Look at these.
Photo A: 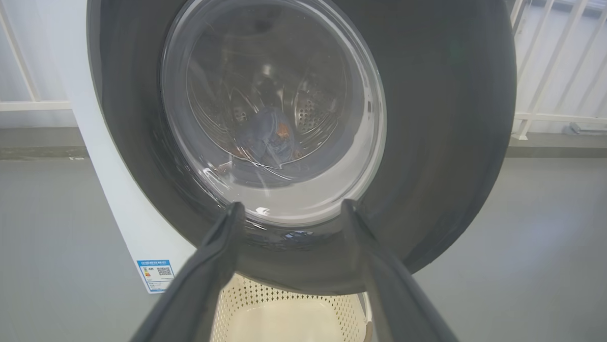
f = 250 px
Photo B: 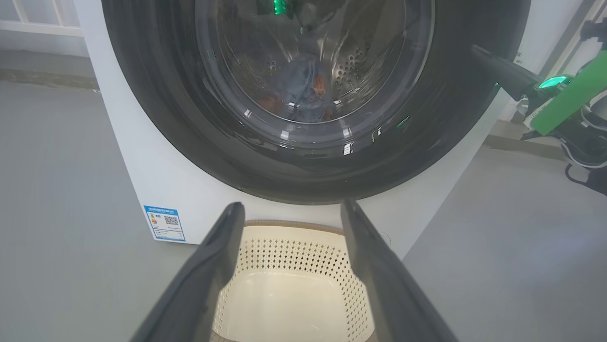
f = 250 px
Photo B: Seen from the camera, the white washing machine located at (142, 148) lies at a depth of 39.8 centimetres.
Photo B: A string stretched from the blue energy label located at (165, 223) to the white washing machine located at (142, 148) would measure 19.0 centimetres.
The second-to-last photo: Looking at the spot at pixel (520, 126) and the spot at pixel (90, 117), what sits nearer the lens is the spot at pixel (90, 117).
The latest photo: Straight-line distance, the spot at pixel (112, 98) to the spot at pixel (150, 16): 14.9 centimetres.
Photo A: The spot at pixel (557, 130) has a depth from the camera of 156.1 centimetres.
